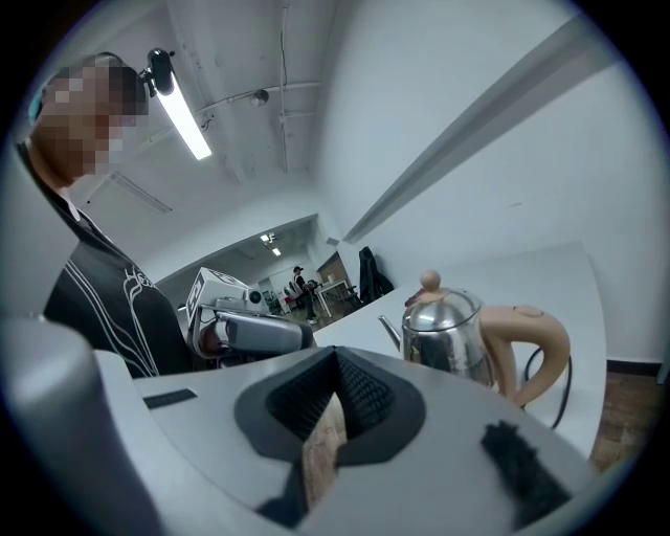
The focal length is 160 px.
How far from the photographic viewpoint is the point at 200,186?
2097 millimetres

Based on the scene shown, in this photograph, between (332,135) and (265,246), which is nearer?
(332,135)

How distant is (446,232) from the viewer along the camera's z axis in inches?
38.05

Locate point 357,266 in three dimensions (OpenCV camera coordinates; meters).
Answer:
(0.339, -0.014, 2.572)

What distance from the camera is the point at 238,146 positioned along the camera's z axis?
177.0 centimetres

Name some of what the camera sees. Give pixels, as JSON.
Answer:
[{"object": "kettle", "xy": [450, 340]}]

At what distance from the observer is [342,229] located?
7.658 feet

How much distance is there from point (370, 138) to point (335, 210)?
129.7 centimetres

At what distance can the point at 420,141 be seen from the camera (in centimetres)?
70.1

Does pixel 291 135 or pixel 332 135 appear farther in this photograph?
pixel 291 135

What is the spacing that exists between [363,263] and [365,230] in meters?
0.45

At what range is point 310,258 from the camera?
4.70m

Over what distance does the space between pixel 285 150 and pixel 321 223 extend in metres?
1.30

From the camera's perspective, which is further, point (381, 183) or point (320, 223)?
point (320, 223)

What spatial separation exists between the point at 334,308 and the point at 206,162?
159.81 inches

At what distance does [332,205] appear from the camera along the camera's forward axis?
91.32 inches

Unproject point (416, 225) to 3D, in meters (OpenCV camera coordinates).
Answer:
(0.658, -0.347, 1.212)

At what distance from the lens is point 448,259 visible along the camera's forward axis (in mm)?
1029
